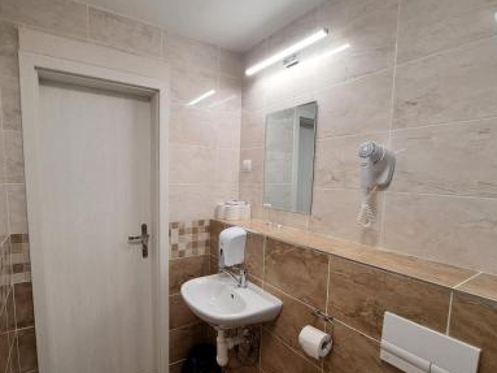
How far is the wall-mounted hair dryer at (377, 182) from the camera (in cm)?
120.0
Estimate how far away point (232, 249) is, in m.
1.61
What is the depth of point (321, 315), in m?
1.18
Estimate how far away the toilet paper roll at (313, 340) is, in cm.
114.5
